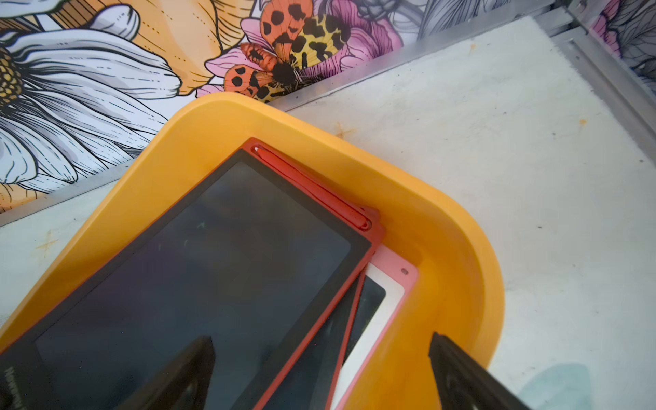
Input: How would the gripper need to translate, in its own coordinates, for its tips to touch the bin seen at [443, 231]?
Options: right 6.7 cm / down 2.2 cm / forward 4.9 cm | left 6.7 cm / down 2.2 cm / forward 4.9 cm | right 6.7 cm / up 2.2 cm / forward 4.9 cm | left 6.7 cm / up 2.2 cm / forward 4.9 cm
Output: right 6.7 cm / up 2.2 cm / forward 4.9 cm
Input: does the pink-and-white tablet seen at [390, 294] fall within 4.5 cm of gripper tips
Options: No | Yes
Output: No
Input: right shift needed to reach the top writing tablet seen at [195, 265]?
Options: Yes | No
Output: No
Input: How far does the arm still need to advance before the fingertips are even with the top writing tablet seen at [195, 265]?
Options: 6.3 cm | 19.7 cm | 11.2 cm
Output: 6.3 cm
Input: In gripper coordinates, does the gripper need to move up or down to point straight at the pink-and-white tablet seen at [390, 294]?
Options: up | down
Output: down
